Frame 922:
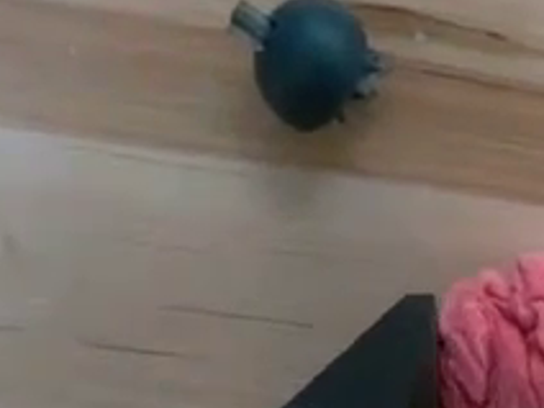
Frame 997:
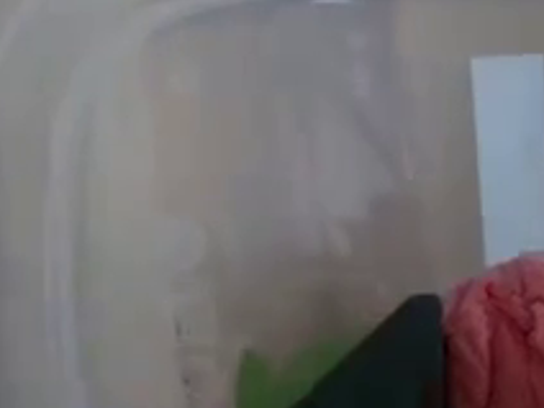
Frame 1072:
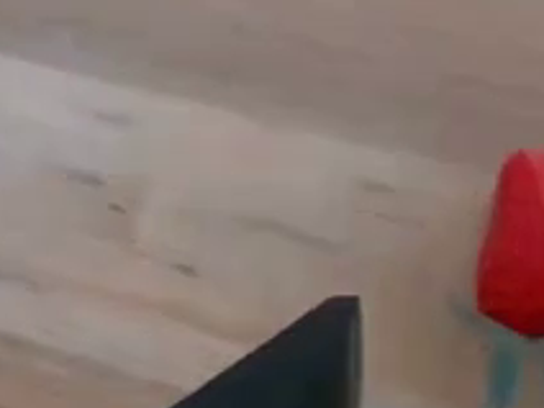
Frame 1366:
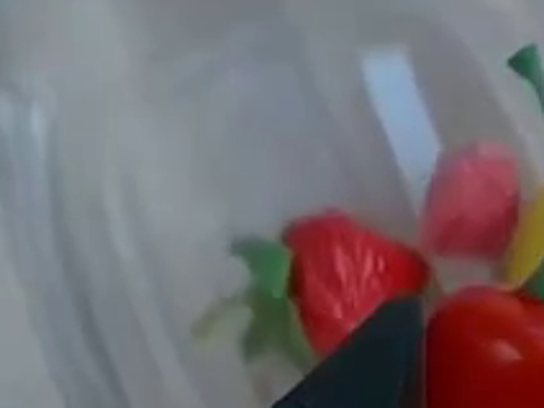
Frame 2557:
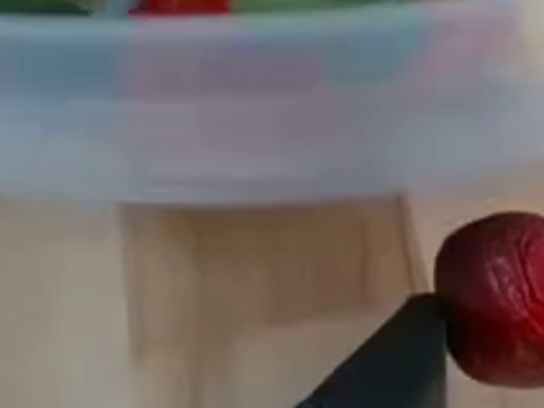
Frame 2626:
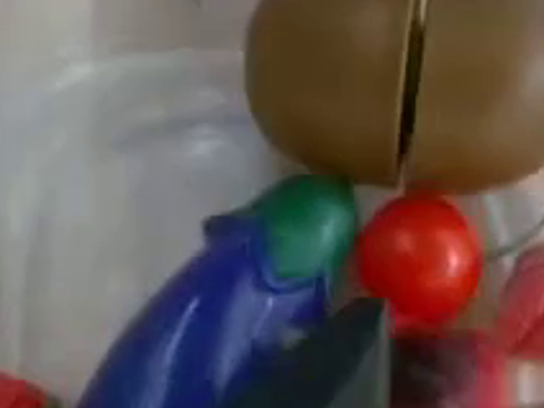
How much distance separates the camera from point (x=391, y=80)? About 147 millimetres
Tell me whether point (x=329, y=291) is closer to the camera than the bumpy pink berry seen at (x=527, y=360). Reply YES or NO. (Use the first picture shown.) NO
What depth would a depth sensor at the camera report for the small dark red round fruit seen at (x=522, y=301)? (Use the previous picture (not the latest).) About 95 millimetres
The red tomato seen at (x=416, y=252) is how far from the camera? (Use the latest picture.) About 148 millimetres
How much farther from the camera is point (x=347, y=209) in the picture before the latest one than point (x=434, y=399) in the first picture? 40 millimetres
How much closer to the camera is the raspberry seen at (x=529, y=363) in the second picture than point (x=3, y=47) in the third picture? 96 millimetres
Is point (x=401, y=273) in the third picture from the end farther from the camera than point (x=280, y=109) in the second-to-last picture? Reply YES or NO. YES
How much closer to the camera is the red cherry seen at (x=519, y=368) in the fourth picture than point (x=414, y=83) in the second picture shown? 50 millimetres
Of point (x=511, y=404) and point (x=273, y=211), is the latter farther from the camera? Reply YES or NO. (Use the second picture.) YES
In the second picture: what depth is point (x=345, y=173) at About 143 millimetres
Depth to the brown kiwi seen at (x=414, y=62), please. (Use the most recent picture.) About 148 millimetres
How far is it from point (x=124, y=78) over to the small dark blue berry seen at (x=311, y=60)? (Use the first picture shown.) About 27 millimetres
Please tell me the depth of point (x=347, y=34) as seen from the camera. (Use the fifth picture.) About 83 millimetres
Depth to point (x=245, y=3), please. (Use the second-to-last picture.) About 90 millimetres
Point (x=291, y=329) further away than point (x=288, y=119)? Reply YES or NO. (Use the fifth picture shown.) YES
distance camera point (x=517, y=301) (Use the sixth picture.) About 155 millimetres
